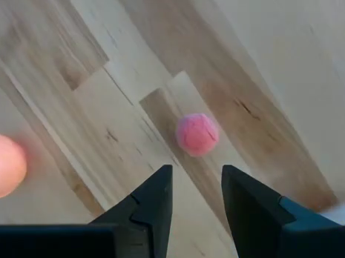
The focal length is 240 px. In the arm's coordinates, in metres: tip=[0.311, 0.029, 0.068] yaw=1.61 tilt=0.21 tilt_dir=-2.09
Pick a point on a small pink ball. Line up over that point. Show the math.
Small pink ball: at (196, 133)
Spot straight below the gripper: (211, 140)
Error right in the picture ≈ -0.011 m
Error up in the picture ≈ 0.005 m
Picture right, in the arm's axes = (cos(yaw), sin(yaw)) = (cos(1.61), sin(1.61)) = (-0.039, 0.999)
Picture up, in the arm's axes = (-sin(yaw), cos(yaw)) = (-0.999, -0.039)
Move = error right × picture right + error up × picture up = -0.011 × (-0.039, 0.999) + 0.005 × (-0.999, -0.039) = (-0.005, -0.011) m
Target = tip + move = (0.311, 0.029) + (-0.005, -0.011) = (0.306, 0.018) m
Distance to move = √((-0.005)² + (-0.011)²) = 0.012 m
Lined up before moving (within 0.02 m)? 0.012 < 0.02, so yes
